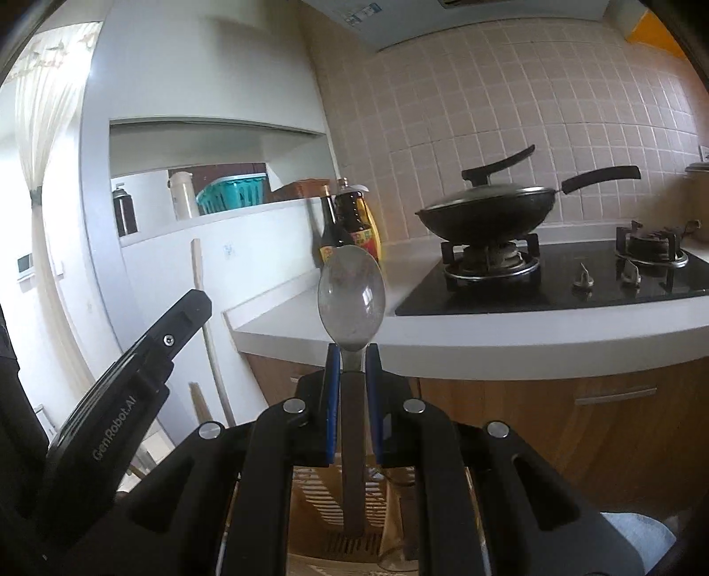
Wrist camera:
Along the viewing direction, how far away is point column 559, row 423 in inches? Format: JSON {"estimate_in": 10.4}
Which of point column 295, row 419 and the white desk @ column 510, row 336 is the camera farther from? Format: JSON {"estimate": "white desk @ column 510, row 336"}
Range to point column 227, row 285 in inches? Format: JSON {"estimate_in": 21.7}
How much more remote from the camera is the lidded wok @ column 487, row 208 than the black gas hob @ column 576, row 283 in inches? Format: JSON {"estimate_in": 3.4}
